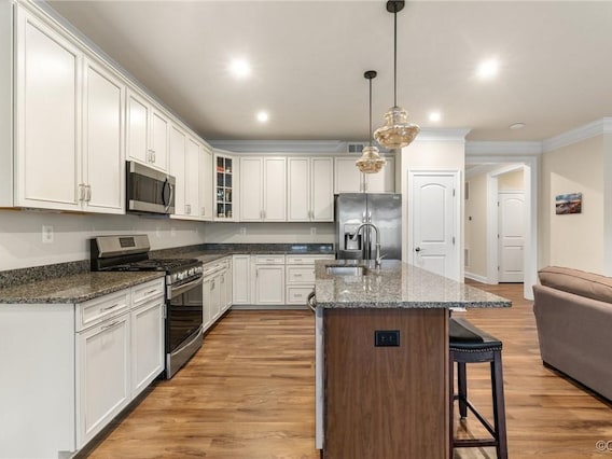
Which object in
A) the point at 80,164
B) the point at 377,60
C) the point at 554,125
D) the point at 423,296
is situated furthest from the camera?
the point at 554,125

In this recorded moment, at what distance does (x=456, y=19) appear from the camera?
213cm

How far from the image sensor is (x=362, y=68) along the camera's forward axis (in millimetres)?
2795

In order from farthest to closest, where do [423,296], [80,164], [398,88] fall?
[398,88] → [80,164] → [423,296]

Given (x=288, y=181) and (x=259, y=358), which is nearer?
(x=259, y=358)

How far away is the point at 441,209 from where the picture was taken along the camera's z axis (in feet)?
14.9

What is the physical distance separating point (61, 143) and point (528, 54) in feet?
11.4

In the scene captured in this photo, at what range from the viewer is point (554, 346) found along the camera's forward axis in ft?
8.51

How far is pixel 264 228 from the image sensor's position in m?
5.29

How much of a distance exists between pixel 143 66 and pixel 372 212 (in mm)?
3082

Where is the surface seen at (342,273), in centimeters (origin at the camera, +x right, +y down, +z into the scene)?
(30, 36, 260)

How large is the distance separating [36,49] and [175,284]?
68.9 inches

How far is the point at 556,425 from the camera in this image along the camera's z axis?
1946 millimetres

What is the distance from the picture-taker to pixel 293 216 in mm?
4950

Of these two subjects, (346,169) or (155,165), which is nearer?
(155,165)

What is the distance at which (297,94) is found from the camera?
11.0 ft

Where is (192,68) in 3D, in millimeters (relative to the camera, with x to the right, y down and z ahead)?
(-1016, -1449, 2864)

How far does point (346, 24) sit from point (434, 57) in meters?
0.89

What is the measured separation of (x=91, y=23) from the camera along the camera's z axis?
2.30m

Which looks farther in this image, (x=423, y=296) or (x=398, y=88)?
(x=398, y=88)

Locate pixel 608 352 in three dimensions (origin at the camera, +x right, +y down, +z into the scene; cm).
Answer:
(207, 84, 206)

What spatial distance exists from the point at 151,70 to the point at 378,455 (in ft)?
11.3

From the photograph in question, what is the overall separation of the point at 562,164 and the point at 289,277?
4583 millimetres
